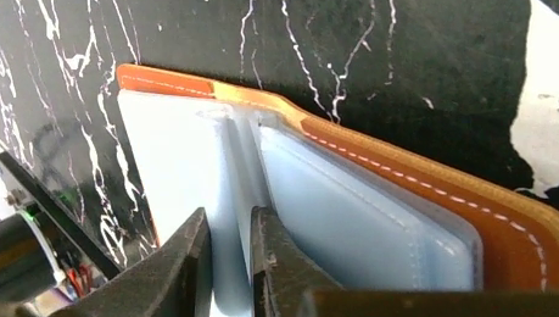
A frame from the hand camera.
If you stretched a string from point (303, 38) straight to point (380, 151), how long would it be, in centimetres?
Approx. 3.1 centimetres.
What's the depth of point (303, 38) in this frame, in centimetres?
Approx. 11.6 centimetres.
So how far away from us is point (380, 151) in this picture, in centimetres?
Approx. 10.3 centimetres.
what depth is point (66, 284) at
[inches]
Approx. 15.4 inches.
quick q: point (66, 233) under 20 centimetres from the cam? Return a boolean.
False
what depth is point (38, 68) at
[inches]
Approx. 10.4 inches.
